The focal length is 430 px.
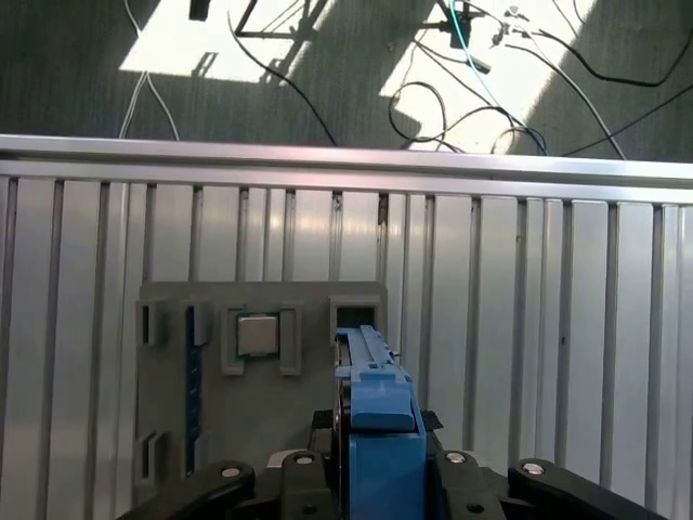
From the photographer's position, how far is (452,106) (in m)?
1.22

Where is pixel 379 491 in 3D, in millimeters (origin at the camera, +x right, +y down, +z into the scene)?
(10, 61, 114)

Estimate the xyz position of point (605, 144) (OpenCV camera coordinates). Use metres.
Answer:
(0.757, -0.348, 1.229)

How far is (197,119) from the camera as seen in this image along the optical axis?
47.59 inches

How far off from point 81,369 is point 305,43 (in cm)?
111.5

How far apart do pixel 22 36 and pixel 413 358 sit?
1488 millimetres

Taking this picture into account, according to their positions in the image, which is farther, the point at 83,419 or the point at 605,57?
the point at 605,57

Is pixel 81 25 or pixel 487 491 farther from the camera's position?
pixel 81 25

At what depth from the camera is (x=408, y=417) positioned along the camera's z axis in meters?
0.12

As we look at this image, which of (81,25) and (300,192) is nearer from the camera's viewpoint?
(300,192)

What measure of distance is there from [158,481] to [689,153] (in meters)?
1.54

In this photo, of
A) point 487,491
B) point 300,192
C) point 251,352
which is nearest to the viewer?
point 487,491

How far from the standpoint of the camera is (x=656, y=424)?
36.6 centimetres

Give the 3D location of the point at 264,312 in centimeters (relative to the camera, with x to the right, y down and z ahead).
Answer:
(-6.5, 3.9, 35.3)

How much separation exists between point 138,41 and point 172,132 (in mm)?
281

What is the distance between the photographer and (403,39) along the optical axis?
1.22 meters

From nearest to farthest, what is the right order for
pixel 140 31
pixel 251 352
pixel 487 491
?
pixel 487 491 → pixel 251 352 → pixel 140 31

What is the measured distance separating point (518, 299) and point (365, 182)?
0.17 meters

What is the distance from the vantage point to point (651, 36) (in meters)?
1.24

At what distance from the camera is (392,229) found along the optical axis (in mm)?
369

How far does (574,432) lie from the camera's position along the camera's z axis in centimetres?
36.6

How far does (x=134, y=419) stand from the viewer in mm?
362

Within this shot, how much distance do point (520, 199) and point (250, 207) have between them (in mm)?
234
